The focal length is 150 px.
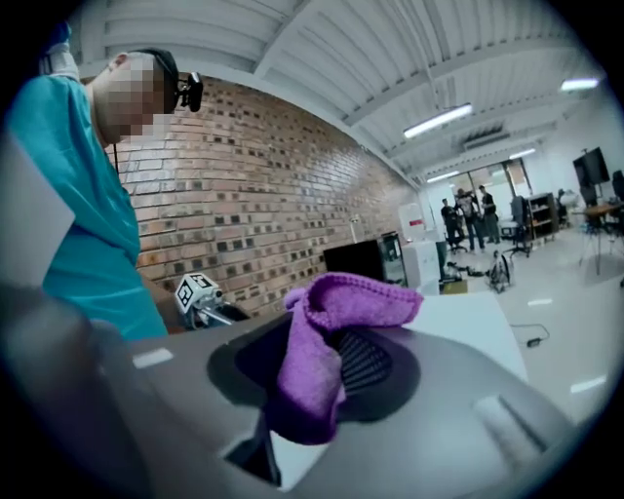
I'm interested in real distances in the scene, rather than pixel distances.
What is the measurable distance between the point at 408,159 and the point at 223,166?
4561 millimetres

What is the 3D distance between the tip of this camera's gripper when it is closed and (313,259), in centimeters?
84.0

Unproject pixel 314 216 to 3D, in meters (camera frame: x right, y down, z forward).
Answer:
(0.004, -0.185, 1.013)

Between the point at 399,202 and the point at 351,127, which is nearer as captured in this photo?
the point at 351,127

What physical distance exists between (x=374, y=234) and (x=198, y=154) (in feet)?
5.498

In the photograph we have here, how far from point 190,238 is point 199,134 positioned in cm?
57.7

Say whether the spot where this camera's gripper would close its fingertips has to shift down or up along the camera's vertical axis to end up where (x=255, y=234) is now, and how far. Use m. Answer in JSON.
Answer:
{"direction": "up", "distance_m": 0.099}

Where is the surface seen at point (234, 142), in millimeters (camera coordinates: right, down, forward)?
(-460, -584, 698)

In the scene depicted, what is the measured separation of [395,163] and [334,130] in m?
2.962

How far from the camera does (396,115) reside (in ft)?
5.909

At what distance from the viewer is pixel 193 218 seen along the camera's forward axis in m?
0.537

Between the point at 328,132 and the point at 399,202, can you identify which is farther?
the point at 399,202

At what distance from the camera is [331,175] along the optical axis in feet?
4.047

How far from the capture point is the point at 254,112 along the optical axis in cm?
80.7

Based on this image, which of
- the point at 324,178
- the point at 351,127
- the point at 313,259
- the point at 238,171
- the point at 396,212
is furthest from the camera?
the point at 396,212

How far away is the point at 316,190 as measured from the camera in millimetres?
1078

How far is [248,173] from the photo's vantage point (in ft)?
2.415

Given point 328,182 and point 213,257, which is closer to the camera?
point 213,257

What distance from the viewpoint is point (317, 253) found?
3.198 feet

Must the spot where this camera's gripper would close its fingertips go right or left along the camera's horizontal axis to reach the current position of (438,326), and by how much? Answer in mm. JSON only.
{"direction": "right", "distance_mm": 409}

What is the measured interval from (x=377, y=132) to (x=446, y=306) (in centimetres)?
304.0

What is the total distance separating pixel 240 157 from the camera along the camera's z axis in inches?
28.13

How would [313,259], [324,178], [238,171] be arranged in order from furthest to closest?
[324,178]
[313,259]
[238,171]

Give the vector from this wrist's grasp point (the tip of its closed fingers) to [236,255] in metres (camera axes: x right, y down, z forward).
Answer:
(-0.354, 0.005, 0.536)

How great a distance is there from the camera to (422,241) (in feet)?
4.551

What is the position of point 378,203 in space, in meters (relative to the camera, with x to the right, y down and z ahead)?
(0.874, -0.542, 1.860)

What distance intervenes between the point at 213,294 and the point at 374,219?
1717 millimetres
